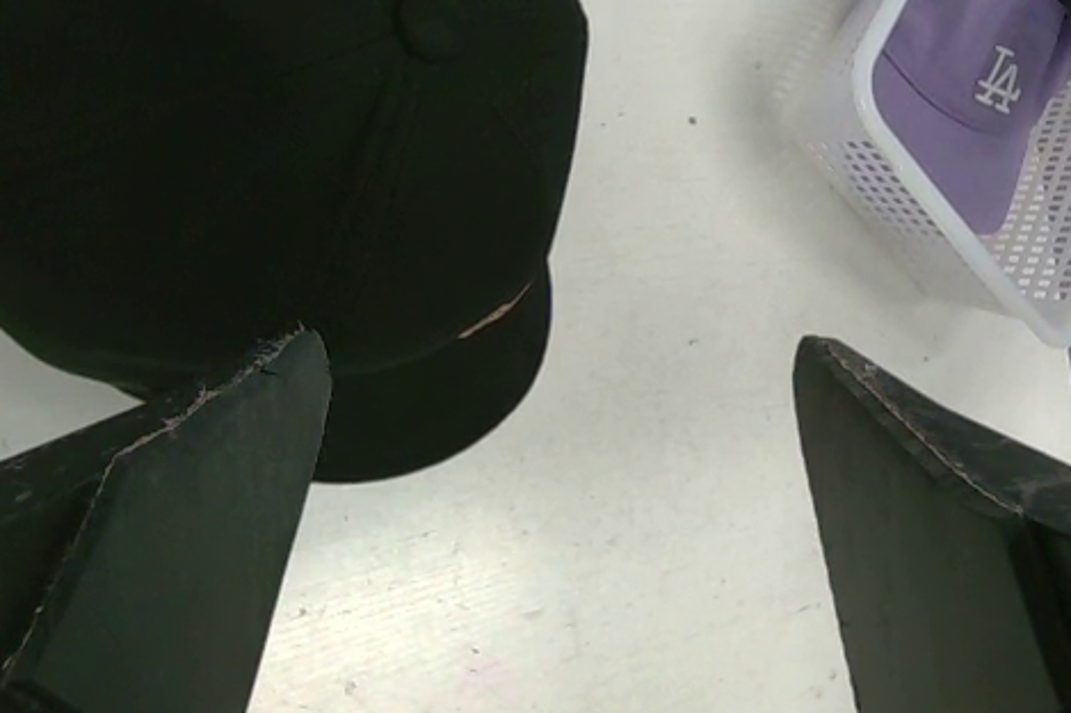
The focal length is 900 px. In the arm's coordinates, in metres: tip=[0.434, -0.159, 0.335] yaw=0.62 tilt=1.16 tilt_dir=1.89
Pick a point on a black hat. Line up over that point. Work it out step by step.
Black hat: pixel (234, 39)
Spot straight below the gripper: (199, 399)
Gap right in the picture ≈ -0.045 m (as if seen from straight overhead; perspective puts the point's pixel right of the landing spot)
Gap up in the picture ≈ 0.065 m
Picture right, in the arm's axes = (cos(yaw), sin(yaw)) = (cos(0.62), sin(0.62)) = (0.814, 0.581)
Picture up, in the arm's axes = (-sin(yaw), cos(yaw)) = (-0.581, 0.814)
Move = gap right × picture right + gap up × picture up = -0.045 × (0.814, 0.581) + 0.065 × (-0.581, 0.814) = (-0.074, 0.027) m
Goal = tip + move = (0.434, -0.159) + (-0.074, 0.027) = (0.360, -0.132) m
Length of the move = √((-0.074)² + 0.027²) = 0.079 m
Already lined up (within 0.02 m)? 0.079 ≥ 0.02, so no
